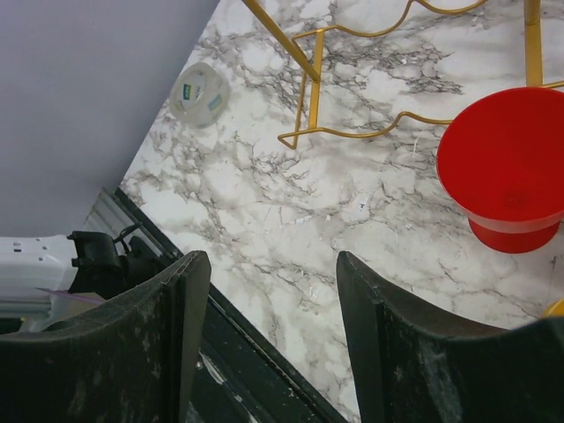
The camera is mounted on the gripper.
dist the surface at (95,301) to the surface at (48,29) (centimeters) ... 49.9
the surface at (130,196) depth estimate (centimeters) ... 70.9
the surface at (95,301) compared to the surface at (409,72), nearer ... surface at (409,72)
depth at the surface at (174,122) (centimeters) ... 68.5
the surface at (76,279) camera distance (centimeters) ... 46.8
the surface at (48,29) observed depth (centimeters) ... 58.2
